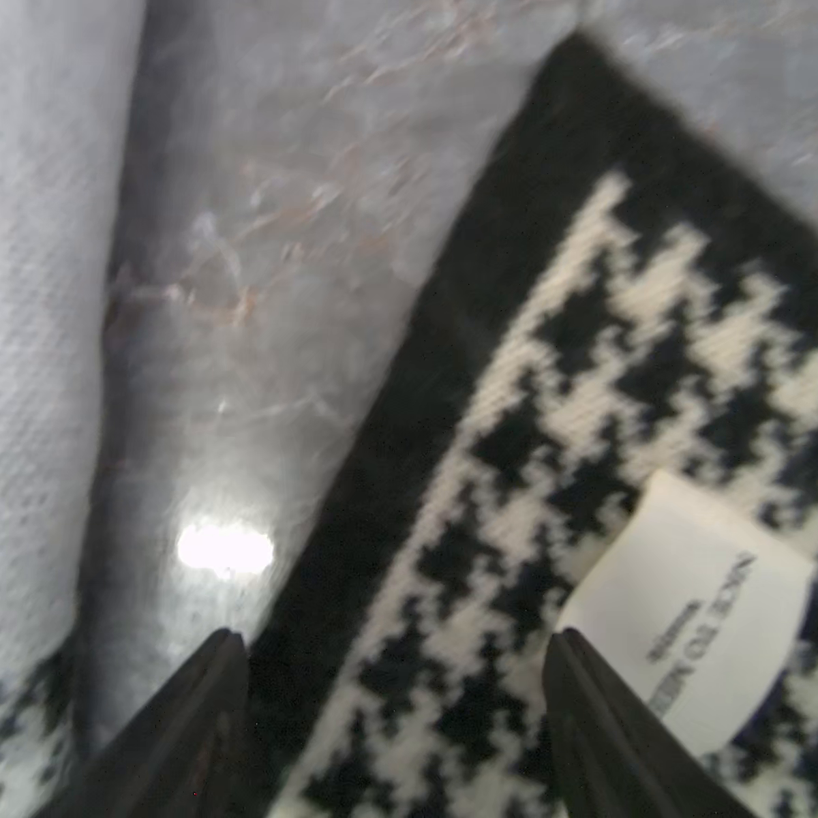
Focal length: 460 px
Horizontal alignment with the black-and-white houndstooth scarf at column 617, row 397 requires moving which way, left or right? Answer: right
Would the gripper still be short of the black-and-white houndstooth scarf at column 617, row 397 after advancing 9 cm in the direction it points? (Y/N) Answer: N
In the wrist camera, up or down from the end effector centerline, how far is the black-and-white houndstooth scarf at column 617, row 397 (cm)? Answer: up: 3.1 cm
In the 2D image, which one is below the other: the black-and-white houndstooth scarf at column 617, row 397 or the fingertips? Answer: the fingertips
